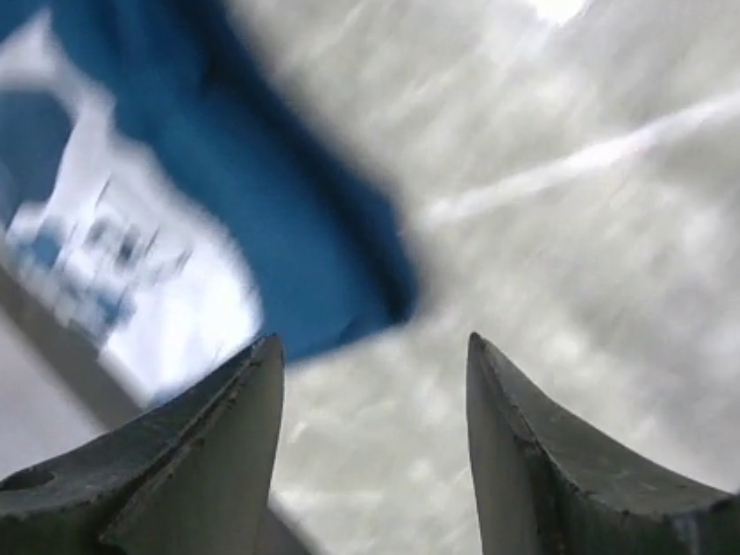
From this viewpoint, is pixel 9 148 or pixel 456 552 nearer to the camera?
pixel 9 148

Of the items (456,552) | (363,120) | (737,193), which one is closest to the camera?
(737,193)

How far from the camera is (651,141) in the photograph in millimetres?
198

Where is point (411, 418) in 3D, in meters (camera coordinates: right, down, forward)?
(0.019, 0.064, 0.318)

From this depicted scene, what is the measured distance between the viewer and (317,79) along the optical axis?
26.1cm

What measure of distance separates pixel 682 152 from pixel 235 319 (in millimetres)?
208

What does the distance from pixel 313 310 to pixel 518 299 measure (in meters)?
0.08

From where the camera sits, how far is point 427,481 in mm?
333

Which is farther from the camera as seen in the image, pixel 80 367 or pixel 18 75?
pixel 80 367

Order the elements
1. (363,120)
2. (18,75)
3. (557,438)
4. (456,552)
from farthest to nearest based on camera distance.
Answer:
(456,552) → (18,75) → (363,120) → (557,438)

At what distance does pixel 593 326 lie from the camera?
23.8 cm

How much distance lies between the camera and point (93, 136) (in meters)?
0.30

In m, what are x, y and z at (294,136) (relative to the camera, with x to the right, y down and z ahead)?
(-0.029, -0.055, 0.274)

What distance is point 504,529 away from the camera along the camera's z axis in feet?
0.31

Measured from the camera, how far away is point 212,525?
0.315 ft

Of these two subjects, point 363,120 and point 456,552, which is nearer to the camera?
point 363,120

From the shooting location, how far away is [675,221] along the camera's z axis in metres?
0.20

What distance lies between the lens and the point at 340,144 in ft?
0.88

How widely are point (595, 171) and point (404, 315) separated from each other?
0.333 ft

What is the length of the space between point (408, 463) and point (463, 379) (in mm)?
70

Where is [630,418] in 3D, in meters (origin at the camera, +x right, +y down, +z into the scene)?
(0.093, 0.051, 0.247)

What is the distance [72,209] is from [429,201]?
16.7 centimetres

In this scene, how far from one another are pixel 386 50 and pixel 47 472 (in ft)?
0.62
